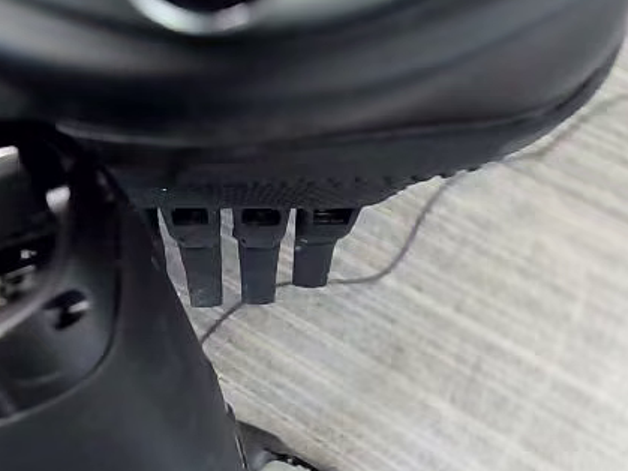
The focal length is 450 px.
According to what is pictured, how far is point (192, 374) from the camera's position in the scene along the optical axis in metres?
0.084

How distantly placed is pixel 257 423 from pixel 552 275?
1.410 feet

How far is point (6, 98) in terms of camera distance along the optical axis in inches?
1.89

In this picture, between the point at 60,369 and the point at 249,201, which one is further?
the point at 249,201

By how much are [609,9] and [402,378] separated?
0.577m

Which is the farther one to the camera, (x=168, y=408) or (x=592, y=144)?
(x=592, y=144)

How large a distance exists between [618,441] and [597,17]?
2.228 ft

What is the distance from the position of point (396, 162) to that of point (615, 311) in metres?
0.670

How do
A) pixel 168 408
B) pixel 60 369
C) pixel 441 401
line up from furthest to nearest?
pixel 441 401 > pixel 168 408 > pixel 60 369

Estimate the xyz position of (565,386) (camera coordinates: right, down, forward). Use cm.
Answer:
(30.7, 18.8, 60.9)

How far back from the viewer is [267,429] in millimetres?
577

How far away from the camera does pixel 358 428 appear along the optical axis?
0.585m

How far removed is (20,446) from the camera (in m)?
0.054

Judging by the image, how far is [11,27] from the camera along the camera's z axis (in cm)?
4.4

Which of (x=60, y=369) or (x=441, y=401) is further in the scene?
(x=441, y=401)

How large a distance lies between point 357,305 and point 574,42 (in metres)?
0.564

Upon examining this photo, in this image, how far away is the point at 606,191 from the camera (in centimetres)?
67.5

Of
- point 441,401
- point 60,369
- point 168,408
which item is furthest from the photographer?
point 441,401

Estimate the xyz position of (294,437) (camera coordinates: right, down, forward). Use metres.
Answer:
(-0.026, 0.260, 0.576)

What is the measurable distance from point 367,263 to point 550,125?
0.557m

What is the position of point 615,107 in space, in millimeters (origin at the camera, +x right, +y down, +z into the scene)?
(411, -177, 704)

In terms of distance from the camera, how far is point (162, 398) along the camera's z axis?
0.072 m

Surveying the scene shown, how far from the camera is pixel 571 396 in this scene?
606 millimetres
